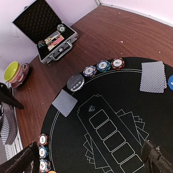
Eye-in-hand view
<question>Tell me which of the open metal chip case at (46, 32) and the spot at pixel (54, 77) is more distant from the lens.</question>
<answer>open metal chip case at (46, 32)</answer>
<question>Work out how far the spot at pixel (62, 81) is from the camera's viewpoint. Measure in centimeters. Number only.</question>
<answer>43.4</answer>
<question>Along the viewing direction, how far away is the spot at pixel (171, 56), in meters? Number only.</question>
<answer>0.286</answer>
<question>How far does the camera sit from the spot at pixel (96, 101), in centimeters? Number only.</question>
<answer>33.1</answer>
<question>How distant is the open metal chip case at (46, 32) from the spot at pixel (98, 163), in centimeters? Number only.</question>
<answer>67.5</answer>
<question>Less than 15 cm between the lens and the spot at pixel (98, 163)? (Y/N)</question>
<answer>N</answer>
